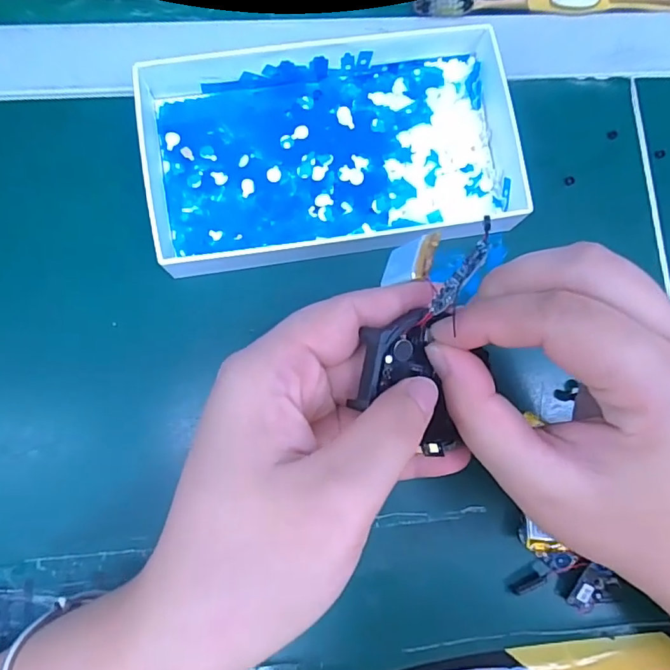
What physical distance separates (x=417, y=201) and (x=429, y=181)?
0.52 inches

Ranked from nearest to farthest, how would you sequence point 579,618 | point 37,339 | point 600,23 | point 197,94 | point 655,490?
point 655,490, point 579,618, point 197,94, point 600,23, point 37,339

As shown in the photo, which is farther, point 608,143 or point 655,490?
point 608,143

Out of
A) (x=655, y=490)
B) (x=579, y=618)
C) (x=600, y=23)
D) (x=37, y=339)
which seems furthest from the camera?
(x=37, y=339)

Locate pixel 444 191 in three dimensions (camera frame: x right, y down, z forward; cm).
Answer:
(5.6, -7.3, 25.5)

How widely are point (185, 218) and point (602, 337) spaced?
0.636ft

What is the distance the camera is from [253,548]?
0.425 feet

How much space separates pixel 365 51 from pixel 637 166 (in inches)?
6.33

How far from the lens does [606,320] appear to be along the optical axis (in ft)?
0.466

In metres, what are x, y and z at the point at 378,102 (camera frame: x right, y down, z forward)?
(0.023, -0.121, 0.259)

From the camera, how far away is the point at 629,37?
28.4cm

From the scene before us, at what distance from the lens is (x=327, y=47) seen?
24.7 centimetres

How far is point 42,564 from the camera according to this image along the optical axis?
22.2 centimetres

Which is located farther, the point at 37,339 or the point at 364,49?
the point at 37,339

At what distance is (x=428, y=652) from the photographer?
228 mm

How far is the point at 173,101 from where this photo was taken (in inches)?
10.12

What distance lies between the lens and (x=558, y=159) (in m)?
0.268

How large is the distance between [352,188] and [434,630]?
0.215m

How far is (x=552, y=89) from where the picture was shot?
273mm

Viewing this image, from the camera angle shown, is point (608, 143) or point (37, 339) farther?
point (37, 339)

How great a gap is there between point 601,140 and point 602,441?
0.200 metres

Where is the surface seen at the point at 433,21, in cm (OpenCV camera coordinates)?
(5.5, -17.5, 27.8)
